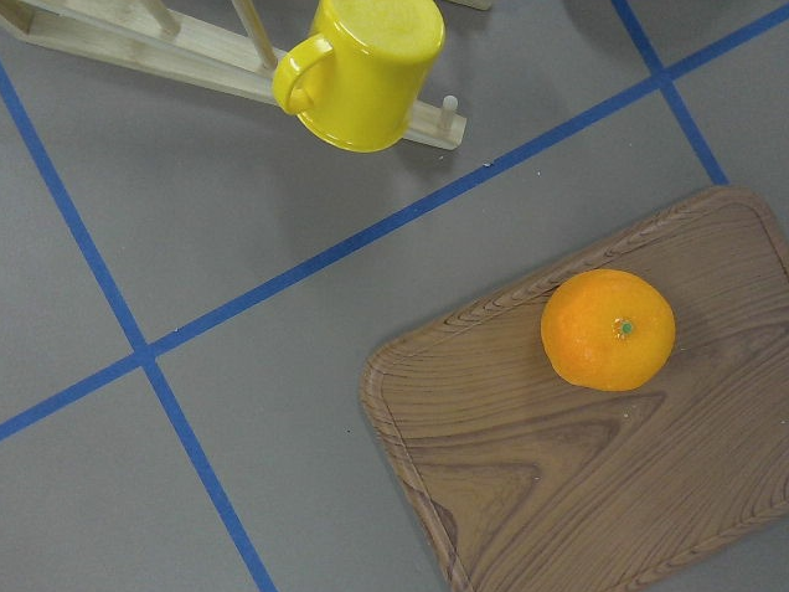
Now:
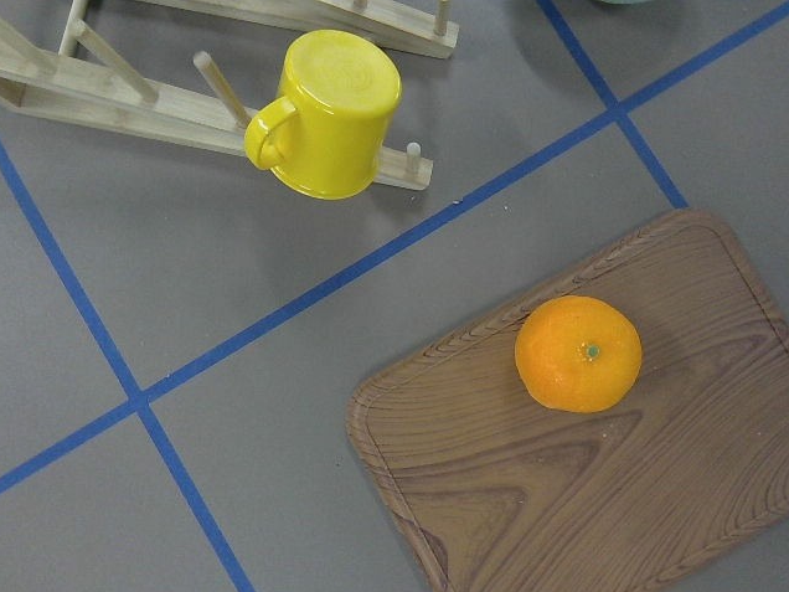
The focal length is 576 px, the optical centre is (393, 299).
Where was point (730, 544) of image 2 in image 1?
[744, 531]
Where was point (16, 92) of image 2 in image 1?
[25, 17]
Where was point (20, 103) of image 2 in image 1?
[28, 30]
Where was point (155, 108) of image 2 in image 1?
[176, 42]
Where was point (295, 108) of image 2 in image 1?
[331, 47]
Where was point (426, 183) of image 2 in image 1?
[457, 142]
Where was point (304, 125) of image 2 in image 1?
[338, 67]
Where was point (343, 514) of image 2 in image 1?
[351, 481]
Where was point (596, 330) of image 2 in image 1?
[631, 306]
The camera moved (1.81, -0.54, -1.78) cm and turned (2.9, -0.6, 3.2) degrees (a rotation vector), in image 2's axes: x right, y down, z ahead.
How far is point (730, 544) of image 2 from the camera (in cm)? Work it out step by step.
Same point in image 1: (744, 531)
Lens distortion: small
With the camera's turn undone = (744, 531) rotated by (-2.9, 0.6, -3.2) degrees = (774, 546)
Disparity in x = 774 - 730 = 44 px
Pixels from centre = 774 - 393 = 381 px
Depth = (focal length * move right - pixels from centre * move ahead) / disparity = (576 * 1.81 - 381 * (-1.78)) / 44 = (1042.56 - (-678.18)) / 44 = 1720.74 / 44 = 39.1 cm
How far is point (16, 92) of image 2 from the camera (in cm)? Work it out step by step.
Same point in image 1: (25, 17)
Lens distortion: small
With the camera's turn undone = (25, 17) rotated by (-2.9, 0.6, -3.2) degrees = (27, 74)
Disparity in y = 74 - 92 = -18 px
Pixels from centre = 74 - 299 = -225 px
Depth = (focal length * move down - pixels from centre * move ahead) / disparity = (576 * (-0.54) - (-225) * (-1.78)) / (-18) = (-311.04 - 400.5) / (-18) = -711.54 / (-18) = 39.5 cm
